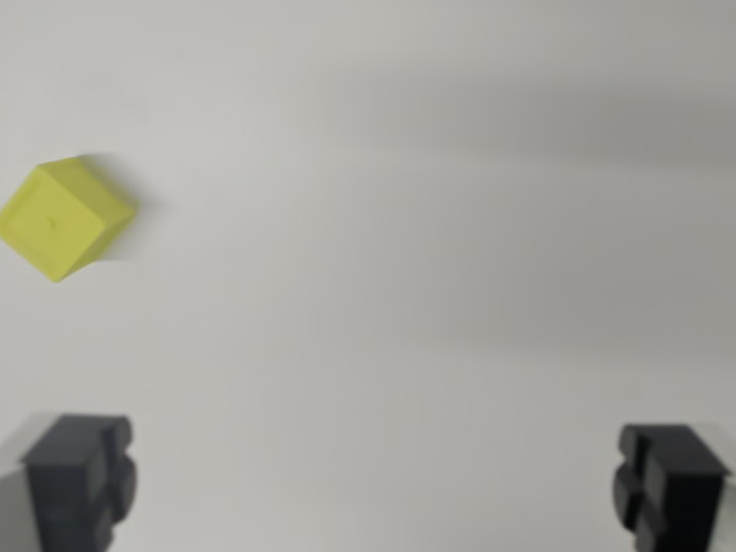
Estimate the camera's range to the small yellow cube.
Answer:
about 38.8 cm
